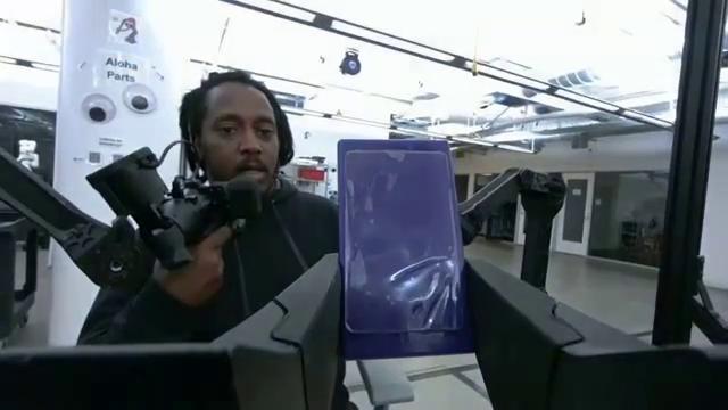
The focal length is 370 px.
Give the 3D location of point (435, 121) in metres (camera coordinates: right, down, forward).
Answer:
(0.934, -1.166, 4.995)

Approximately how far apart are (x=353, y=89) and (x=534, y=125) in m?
2.415

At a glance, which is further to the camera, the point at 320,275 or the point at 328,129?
the point at 328,129

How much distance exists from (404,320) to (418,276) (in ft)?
0.038

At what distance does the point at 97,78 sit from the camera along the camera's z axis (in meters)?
1.109

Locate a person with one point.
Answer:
(246, 228)

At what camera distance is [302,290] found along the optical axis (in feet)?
0.265

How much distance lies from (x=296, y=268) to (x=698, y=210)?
0.546 m

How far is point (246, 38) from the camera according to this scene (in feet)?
11.804

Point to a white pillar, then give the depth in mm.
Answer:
(114, 136), 1137 mm

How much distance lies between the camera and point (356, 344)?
8.8 cm

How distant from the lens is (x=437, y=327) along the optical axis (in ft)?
0.299

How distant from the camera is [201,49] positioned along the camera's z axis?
3.529 m

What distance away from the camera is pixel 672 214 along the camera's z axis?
1.624 ft

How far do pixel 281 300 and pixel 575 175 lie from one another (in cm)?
547.6

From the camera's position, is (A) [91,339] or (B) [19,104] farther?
(B) [19,104]

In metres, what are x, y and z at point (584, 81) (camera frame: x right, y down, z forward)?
(2.524, -1.462, 4.257)

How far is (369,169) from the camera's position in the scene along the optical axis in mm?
108

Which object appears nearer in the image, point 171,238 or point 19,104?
point 171,238
